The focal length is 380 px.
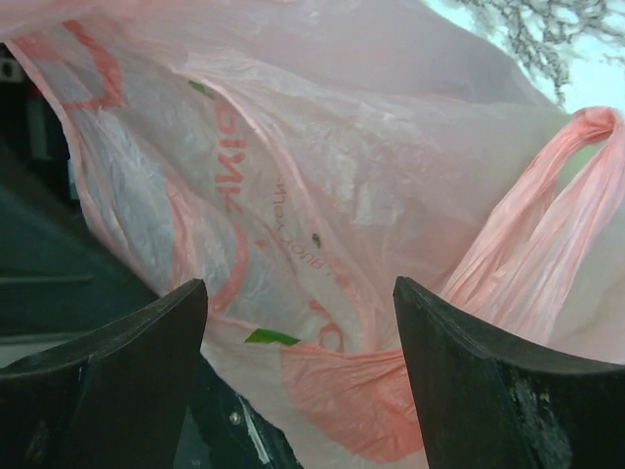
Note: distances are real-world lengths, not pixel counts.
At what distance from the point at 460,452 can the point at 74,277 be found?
5.08 inches

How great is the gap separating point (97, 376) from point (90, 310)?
0.074m

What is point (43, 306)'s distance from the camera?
133 millimetres

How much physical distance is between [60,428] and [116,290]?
3.12 inches

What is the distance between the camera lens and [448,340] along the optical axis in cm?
8.9

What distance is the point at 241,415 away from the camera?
14.33 inches

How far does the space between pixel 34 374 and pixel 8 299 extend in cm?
9.3

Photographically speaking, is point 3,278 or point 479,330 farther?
point 3,278

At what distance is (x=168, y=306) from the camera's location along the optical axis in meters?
0.112

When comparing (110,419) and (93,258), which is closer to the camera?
(110,419)

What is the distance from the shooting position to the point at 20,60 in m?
0.158

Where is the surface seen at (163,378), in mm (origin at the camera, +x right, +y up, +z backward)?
(-42, -39, -104)

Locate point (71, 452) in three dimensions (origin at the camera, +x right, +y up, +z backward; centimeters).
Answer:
(-4.3, -3.9, -6.8)

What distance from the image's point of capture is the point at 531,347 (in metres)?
0.079

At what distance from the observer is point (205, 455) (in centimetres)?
37.2

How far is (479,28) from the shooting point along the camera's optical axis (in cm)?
33.6
